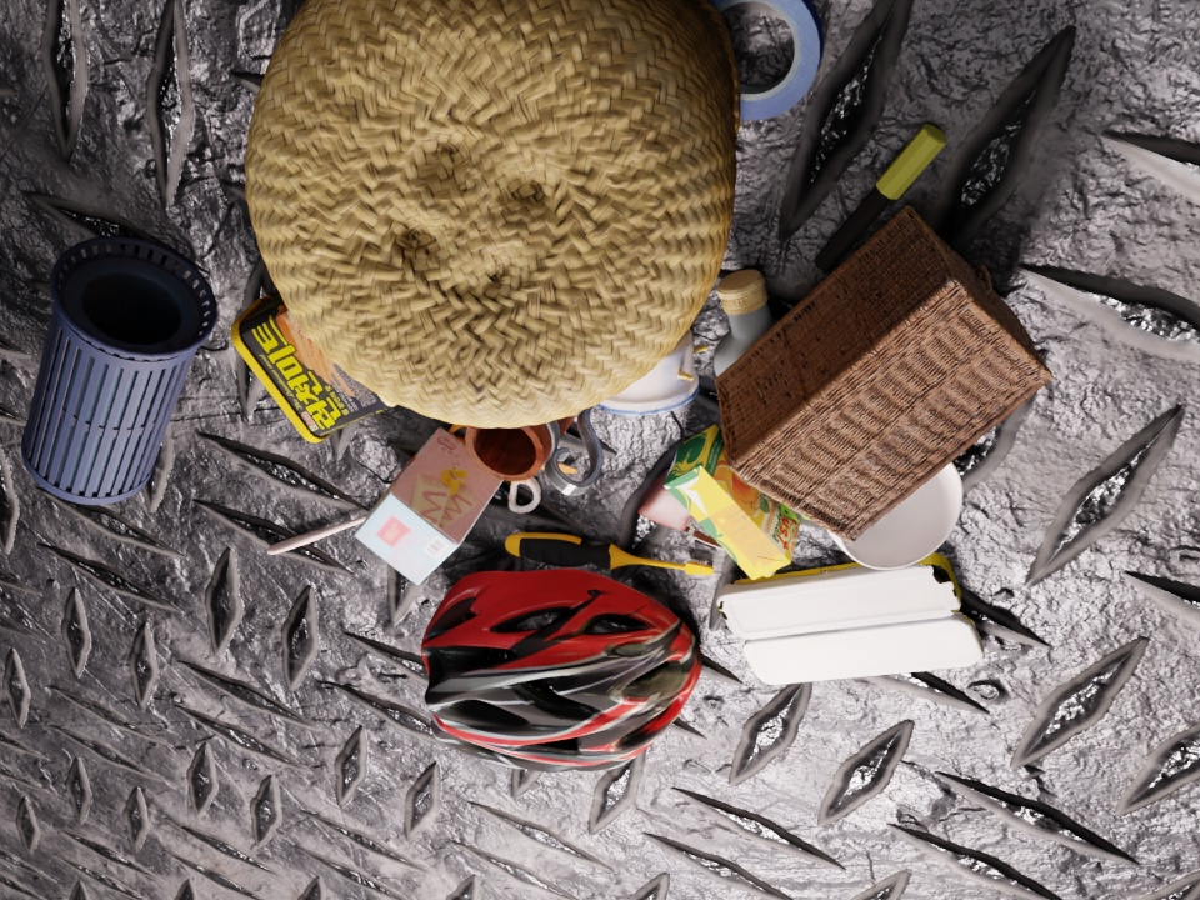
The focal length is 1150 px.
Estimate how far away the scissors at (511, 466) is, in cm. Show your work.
Opposite edges: (448, 431), (560, 431)
Actual span across the line of sight ≈ 10.1 cm
Span in the image = 560 - 448 = 112 px
Depth = focal length * actual span / span in the image = 1150 * 10.1 / 112 = 103.7 cm
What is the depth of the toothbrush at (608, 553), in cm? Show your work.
Opposite edges: (503, 545), (709, 564)
Actual span across the line of sight ≈ 19.1 cm
Span in the image = sqrt((709 - 503)^2 + (564 - 545)^2) = 207 px
Depth = focal length * actual span / span in the image = 1150 * 19.1 / 207 = 106.1 cm
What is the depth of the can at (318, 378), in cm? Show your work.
Opposite edges: (239, 315), (348, 424)
Actual span across the line of sight ≈ 13.4 cm
Span in the image = sqrt((348 - 239)^2 + (424 - 315)^2) = 154 px
Depth = focal length * actual span / span in the image = 1150 * 13.4 / 154 = 100.1 cm
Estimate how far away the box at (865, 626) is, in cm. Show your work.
Opposite edges: (729, 630), (961, 603)
Actual span across the line of sight ≈ 20.7 cm
Span in the image = sqrt((961 - 729)^2 + (630 - 603)^2) = 234 px
Depth = focal length * actual span / span in the image = 1150 * 20.7 / 234 = 101.7 cm
